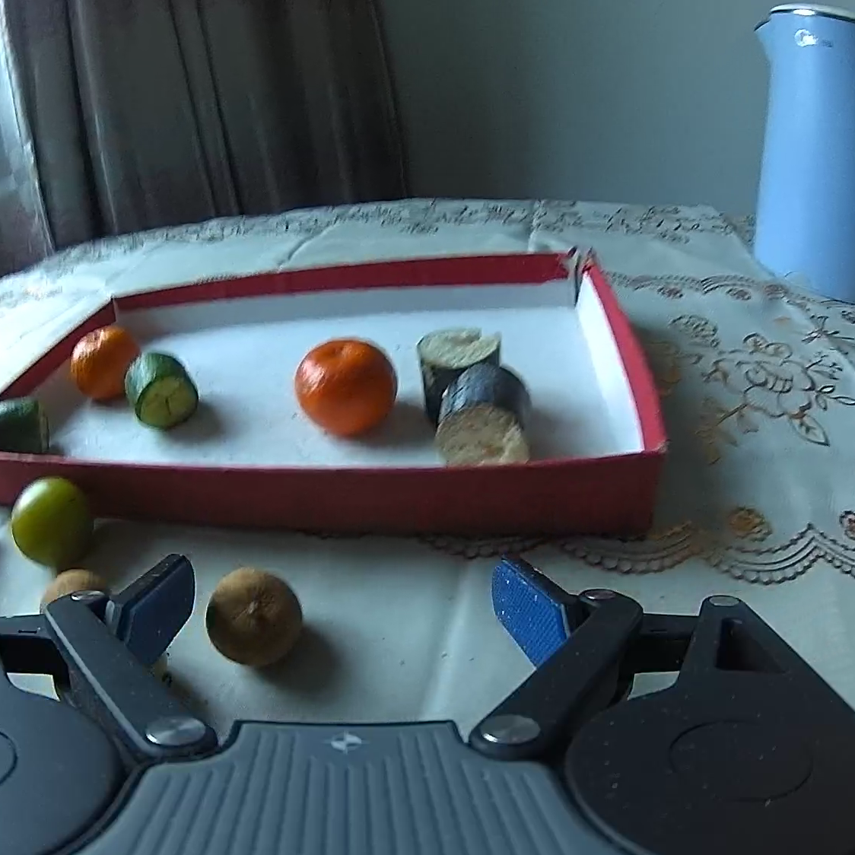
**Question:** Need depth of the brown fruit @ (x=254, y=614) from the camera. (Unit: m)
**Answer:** ~0.147 m

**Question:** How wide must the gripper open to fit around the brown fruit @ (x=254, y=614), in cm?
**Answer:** ~2.7 cm

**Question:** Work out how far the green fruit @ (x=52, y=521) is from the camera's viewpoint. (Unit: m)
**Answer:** ~0.188 m

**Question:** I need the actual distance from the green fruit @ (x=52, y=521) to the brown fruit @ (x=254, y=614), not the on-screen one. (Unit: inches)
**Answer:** ~3.7 in

